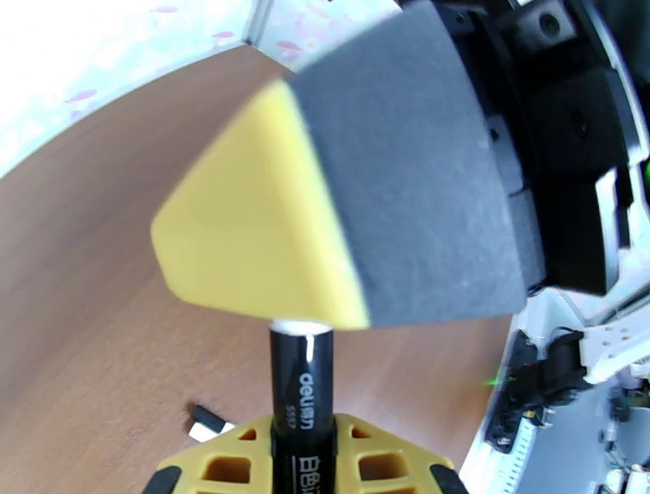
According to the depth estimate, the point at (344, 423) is 3.2 inches from the camera.
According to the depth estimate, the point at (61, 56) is 11.6 inches from the camera.
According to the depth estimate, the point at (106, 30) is 13.1 inches from the camera.
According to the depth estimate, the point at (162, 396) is 10.8 inches from the camera.
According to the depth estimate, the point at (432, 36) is 1.6 inches from the camera.
